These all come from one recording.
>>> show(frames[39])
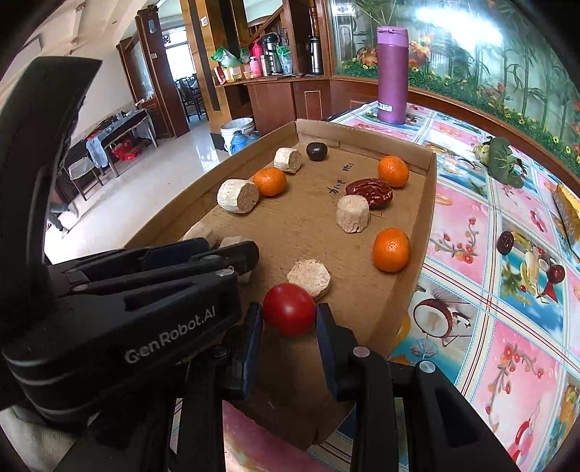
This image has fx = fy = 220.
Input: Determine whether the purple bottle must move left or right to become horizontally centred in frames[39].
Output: left
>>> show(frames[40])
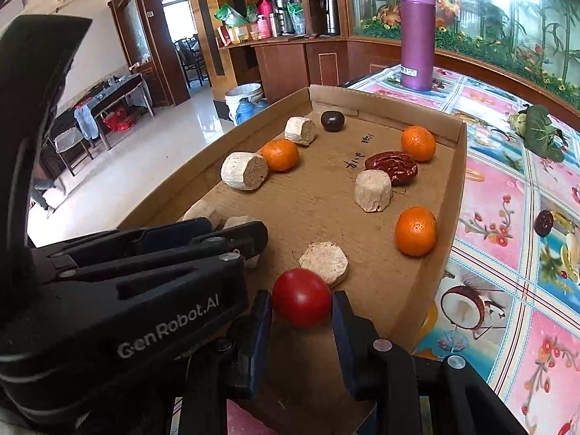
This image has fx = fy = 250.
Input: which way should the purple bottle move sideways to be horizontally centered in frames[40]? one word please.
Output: left
